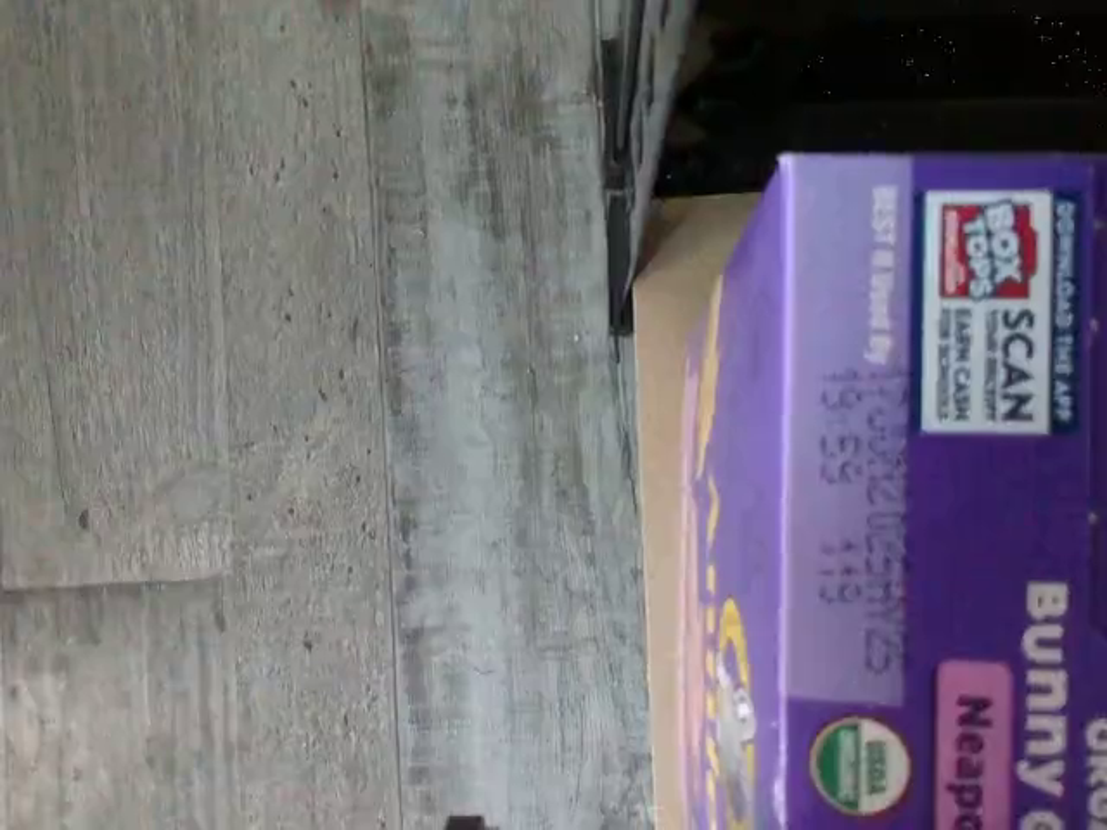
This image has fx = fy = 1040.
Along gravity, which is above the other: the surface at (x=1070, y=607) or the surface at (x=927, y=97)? the surface at (x=1070, y=607)
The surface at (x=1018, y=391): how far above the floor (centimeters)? 27.6 centimeters
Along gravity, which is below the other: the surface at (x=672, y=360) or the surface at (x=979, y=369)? the surface at (x=672, y=360)
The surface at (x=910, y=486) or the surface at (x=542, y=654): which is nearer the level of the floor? the surface at (x=542, y=654)
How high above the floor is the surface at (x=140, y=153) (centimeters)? 0.0 centimeters
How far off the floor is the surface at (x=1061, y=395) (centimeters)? 27.6 centimeters
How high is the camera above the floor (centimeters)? 38.1 centimeters
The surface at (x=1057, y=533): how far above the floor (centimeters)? 27.6 centimeters
